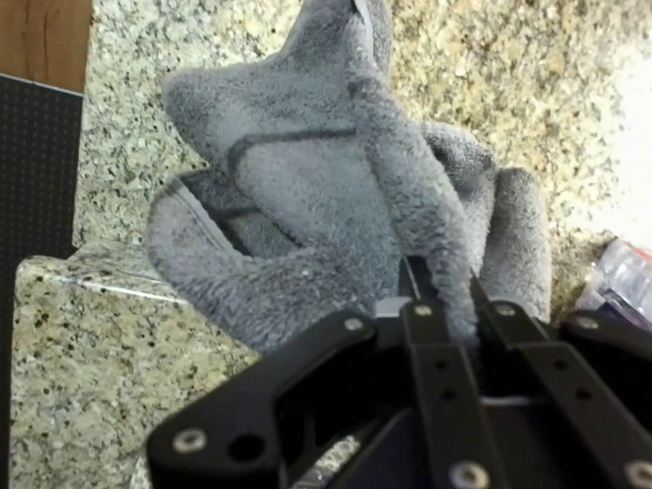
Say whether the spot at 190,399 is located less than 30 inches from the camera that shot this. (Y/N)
Y

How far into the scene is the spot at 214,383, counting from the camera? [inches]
20.6

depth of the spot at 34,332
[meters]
0.499

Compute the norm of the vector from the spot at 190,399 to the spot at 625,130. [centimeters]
56.0

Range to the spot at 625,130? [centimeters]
54.5

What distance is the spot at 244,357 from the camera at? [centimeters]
51.2

